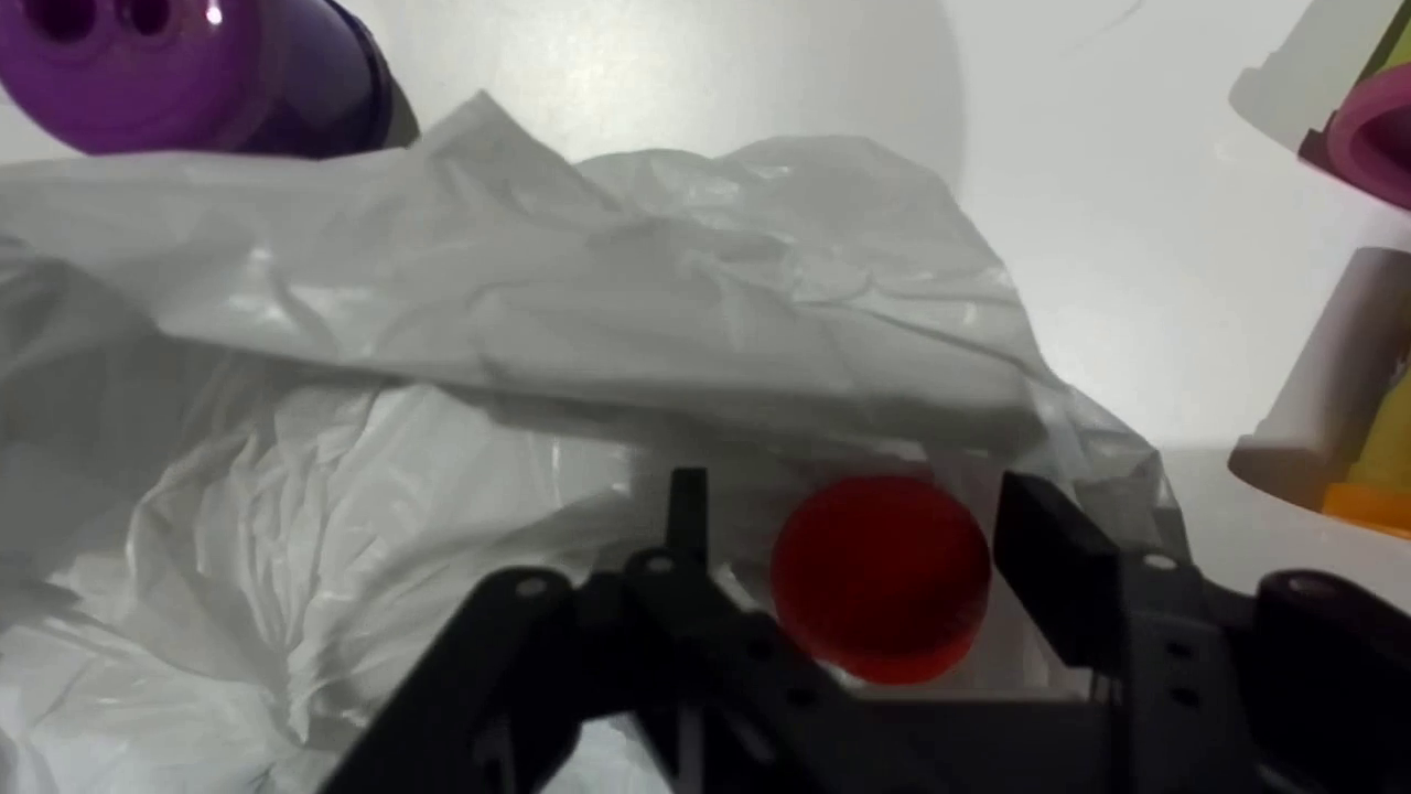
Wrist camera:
how wide would u say the round red lid is
(Unit: inches)
around 1.8 in

